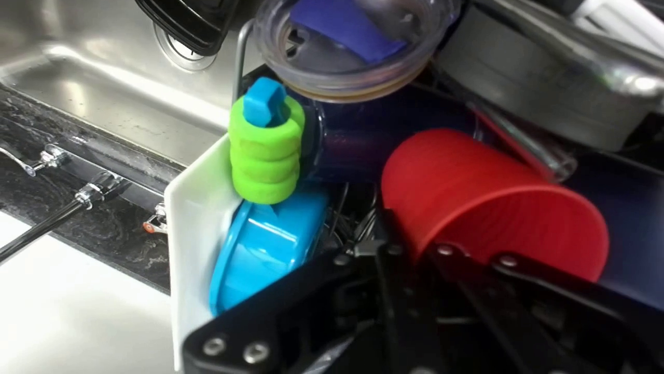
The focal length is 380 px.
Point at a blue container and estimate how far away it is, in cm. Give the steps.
Pixel: (270, 249)
Opposite edges: (213, 270), (327, 199)
Apparent size = sqrt((327 - 213)**2 + (270 - 199)**2) = 134 px
Physical size ~ 8.3 cm
Depth = focal length * physical size / apparent size = 380 * 8.3 / 134 = 23.5 cm
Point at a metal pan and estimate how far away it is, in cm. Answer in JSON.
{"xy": [534, 77], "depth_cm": 12.9}
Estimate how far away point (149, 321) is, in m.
0.526
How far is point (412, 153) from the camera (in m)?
0.186
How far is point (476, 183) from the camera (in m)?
0.143
